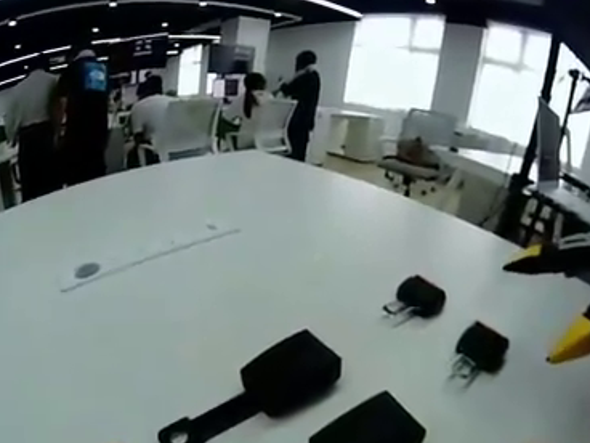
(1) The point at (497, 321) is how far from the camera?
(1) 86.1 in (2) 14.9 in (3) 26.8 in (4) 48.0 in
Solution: 2
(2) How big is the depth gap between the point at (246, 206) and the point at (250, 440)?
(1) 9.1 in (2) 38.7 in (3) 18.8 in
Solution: 3
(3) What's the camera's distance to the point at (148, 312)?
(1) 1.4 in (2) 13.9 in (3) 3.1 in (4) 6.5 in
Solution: 2
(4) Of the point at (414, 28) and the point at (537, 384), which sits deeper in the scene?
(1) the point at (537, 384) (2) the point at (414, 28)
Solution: 2
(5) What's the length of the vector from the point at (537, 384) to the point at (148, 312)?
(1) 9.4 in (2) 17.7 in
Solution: 2
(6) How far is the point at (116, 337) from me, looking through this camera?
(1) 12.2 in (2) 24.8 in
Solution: 1
